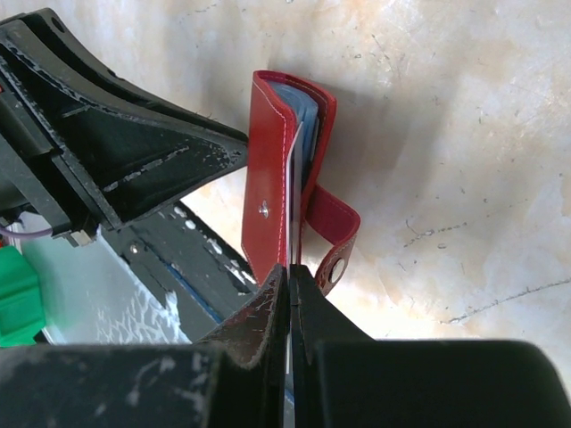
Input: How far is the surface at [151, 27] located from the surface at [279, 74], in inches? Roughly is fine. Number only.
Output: 6
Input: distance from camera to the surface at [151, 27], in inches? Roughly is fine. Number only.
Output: 11
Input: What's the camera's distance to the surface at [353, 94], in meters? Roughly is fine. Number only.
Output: 0.18
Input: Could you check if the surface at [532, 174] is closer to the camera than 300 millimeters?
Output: Yes.
